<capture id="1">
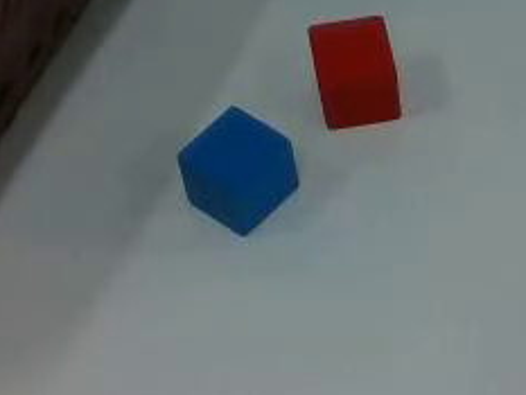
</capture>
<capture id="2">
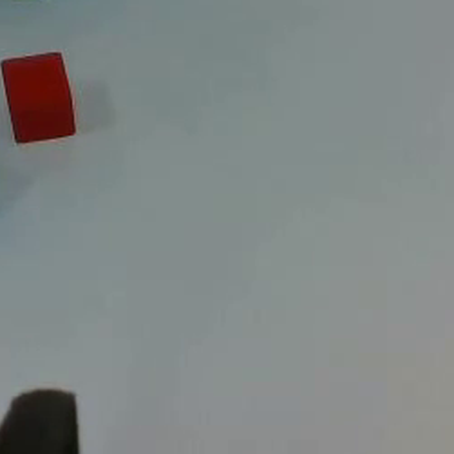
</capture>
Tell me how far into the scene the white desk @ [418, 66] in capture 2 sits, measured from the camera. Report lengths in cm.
Approximately 54.7 cm.
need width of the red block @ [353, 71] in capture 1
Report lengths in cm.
Approximately 2.9 cm.
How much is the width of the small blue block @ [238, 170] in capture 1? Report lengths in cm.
Approximately 4.1 cm.
